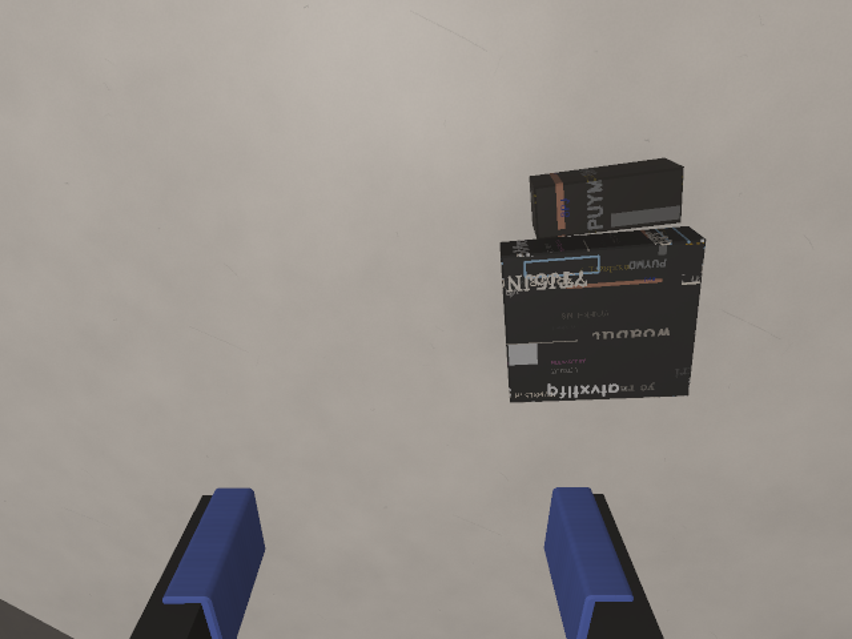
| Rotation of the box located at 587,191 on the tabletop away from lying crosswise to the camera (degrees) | 9 |
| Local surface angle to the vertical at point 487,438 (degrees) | 90 |
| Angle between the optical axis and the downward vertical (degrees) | 26 |
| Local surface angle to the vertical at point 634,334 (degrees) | 90 |
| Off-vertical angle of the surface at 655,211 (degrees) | 90 |
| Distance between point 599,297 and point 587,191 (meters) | 0.045 |
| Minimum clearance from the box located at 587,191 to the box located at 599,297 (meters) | 0.006 |
